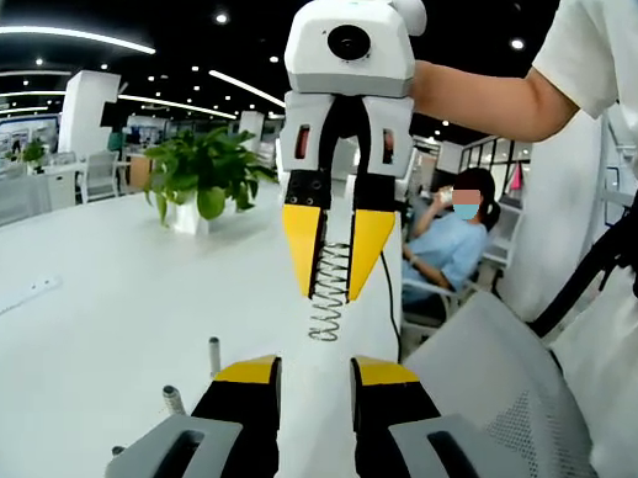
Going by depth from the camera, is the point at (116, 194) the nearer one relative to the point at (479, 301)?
no
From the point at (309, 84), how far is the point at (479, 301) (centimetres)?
~28.6 cm
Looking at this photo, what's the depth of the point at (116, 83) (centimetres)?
~349.3 cm
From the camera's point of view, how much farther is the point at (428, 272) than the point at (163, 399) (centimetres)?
~88.1 cm
